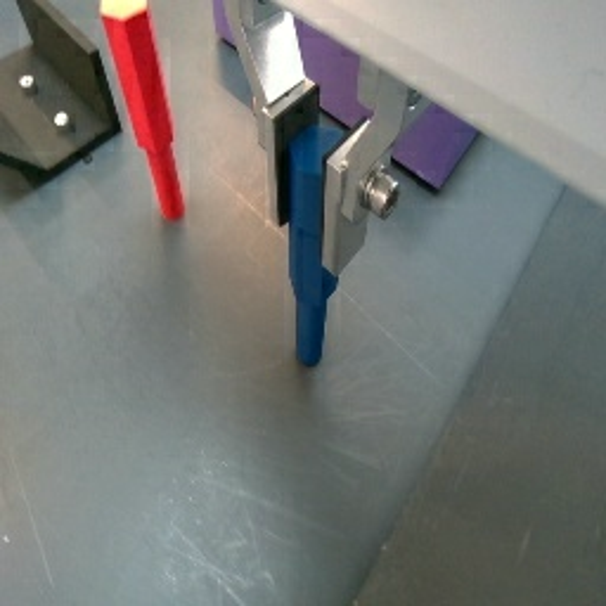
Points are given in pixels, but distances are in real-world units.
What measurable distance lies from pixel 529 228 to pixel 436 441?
14.6cm

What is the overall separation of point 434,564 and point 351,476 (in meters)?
0.049

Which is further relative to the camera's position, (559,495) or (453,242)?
(453,242)

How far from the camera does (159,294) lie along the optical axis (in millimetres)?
220

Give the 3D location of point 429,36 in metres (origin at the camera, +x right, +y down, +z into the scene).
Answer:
(0.024, -0.037, 0.067)

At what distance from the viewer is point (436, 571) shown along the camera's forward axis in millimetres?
139

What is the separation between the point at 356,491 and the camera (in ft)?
0.584

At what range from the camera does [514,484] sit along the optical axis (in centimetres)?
14.4

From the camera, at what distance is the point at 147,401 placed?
0.192 m

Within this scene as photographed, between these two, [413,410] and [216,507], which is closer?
[216,507]

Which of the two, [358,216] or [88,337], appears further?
[88,337]

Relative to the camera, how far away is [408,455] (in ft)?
0.611

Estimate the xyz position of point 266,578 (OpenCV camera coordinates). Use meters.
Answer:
(-0.013, 0.091, 0.161)

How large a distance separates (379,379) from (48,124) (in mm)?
273

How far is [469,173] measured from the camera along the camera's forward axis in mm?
277

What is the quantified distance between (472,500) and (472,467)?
0.042 feet

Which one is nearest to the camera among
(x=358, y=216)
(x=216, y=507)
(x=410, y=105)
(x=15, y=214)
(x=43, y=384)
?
(x=410, y=105)

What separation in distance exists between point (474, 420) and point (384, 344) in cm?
5.6

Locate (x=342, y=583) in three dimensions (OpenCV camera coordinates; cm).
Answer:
(2.0, 9.3, 16.1)

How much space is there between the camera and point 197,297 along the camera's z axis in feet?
0.723

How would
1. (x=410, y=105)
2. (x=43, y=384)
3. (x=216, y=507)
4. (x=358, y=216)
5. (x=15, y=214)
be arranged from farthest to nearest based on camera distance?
(x=15, y=214)
(x=43, y=384)
(x=216, y=507)
(x=358, y=216)
(x=410, y=105)

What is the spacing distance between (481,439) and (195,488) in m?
0.134

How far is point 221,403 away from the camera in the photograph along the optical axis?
7.61 inches
